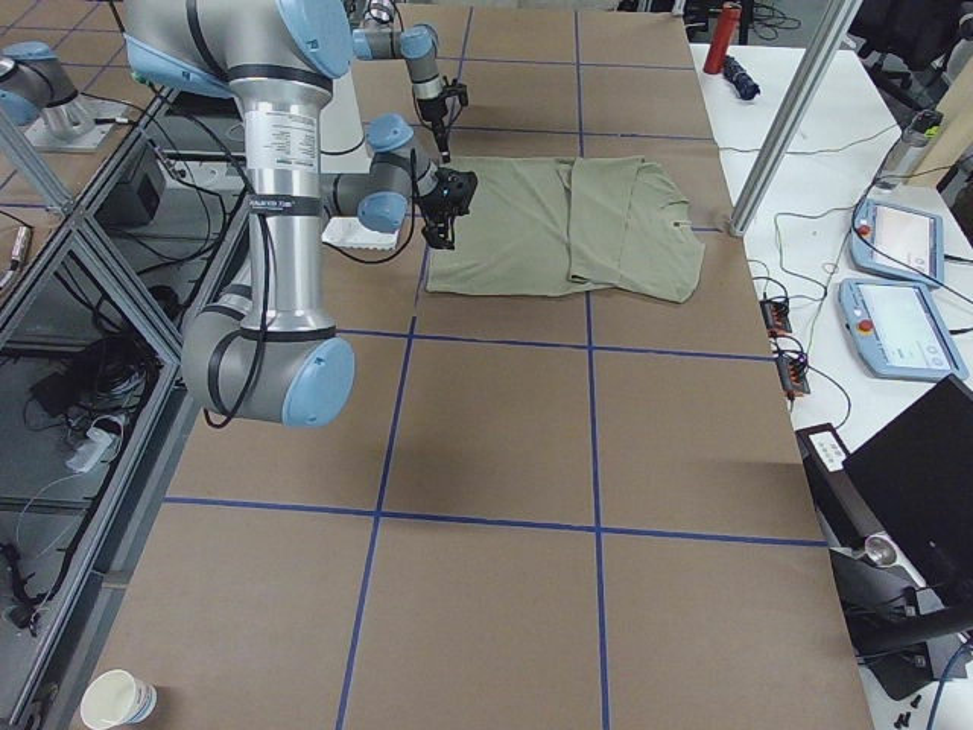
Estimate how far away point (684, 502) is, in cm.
103.7
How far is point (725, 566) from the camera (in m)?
0.969
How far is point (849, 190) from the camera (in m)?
1.705
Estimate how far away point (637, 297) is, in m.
1.317
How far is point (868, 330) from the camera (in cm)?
134.6
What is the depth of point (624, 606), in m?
0.933
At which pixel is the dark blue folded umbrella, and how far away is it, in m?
(736, 75), 2.019 m
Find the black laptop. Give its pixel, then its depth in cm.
(915, 473), 87.2 cm
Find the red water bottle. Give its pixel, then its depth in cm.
(724, 37), 197.2 cm
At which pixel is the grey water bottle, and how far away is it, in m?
(922, 131), 1.572 m
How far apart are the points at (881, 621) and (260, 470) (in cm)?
115.1
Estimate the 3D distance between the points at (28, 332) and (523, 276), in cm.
201.5
